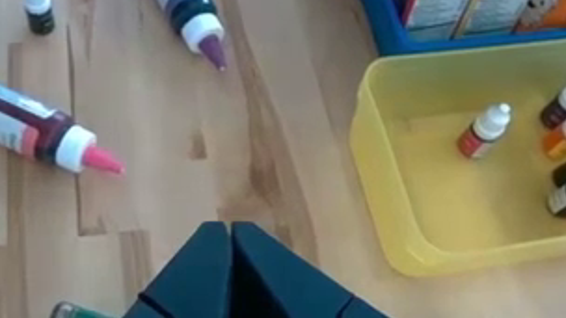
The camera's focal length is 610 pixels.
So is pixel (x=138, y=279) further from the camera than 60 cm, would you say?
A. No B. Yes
A.
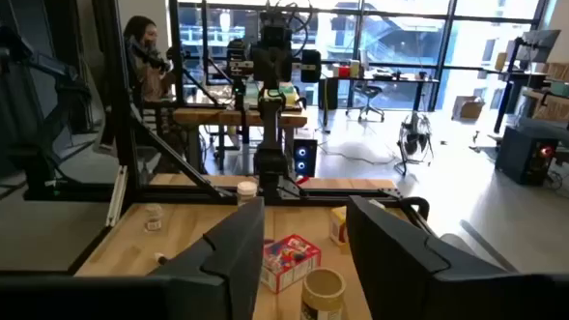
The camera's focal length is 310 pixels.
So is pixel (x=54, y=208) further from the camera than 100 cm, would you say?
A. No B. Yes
B.
